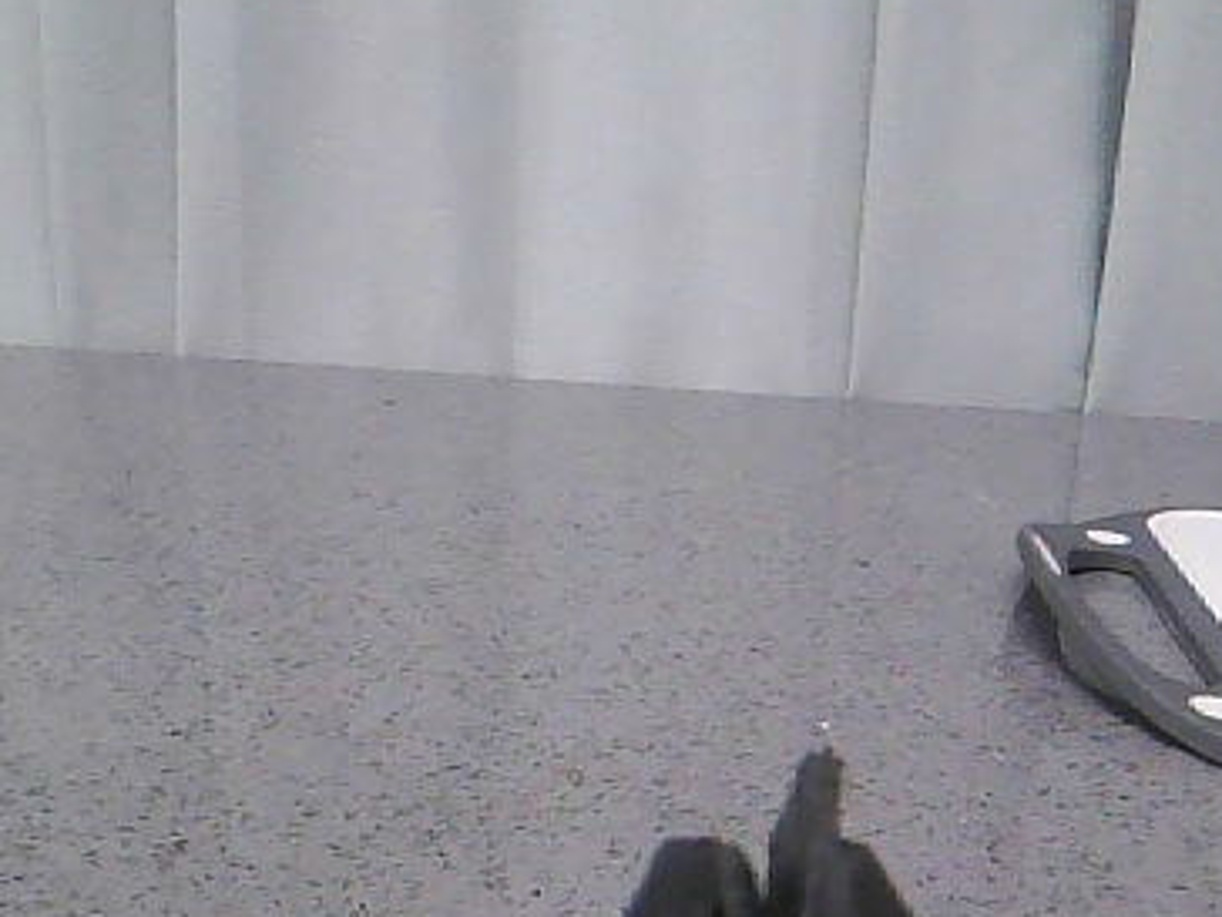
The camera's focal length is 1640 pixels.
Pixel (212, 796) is 0 in above the table.
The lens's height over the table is 7 in.
